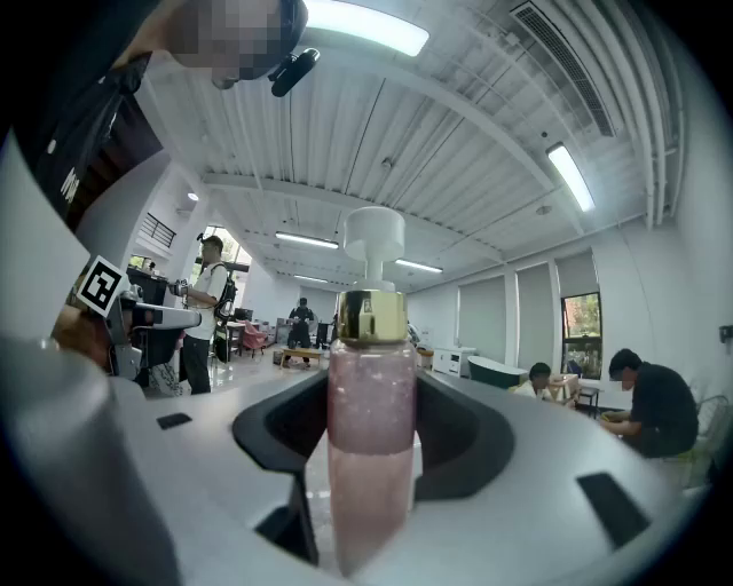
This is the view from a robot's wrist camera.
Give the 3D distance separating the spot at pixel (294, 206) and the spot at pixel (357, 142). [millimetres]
1589 millimetres.
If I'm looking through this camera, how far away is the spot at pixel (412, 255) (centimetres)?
401.6 centimetres.
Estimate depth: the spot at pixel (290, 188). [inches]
79.4 inches.
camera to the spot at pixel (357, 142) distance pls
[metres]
1.445 metres.
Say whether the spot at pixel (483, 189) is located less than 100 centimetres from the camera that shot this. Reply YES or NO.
NO.
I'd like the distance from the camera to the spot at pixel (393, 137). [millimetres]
1356 millimetres.
